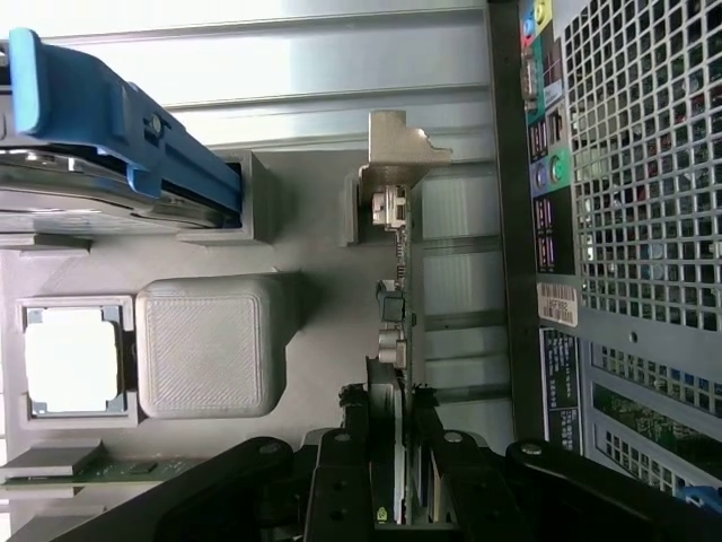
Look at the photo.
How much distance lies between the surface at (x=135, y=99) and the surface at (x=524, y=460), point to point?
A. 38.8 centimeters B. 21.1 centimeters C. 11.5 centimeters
C.

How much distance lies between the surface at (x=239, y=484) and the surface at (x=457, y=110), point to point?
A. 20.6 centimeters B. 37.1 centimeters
A.

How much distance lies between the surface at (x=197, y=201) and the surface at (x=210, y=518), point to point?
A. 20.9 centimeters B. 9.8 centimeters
B.

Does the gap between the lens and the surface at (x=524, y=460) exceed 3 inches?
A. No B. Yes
B.

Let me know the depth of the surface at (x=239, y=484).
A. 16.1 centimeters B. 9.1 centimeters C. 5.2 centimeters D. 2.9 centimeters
B.

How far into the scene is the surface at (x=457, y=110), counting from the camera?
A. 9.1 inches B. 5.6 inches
A.

